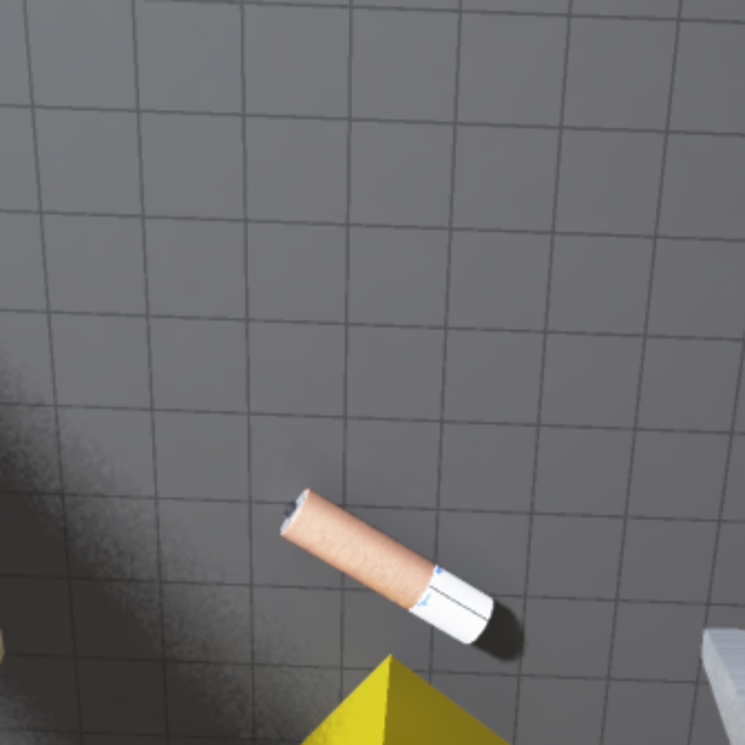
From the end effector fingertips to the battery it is 7.9 centimetres.
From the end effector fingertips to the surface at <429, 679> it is 10.3 centimetres.
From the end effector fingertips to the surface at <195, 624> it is 10.4 centimetres.
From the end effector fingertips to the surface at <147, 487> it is 9.8 centimetres.
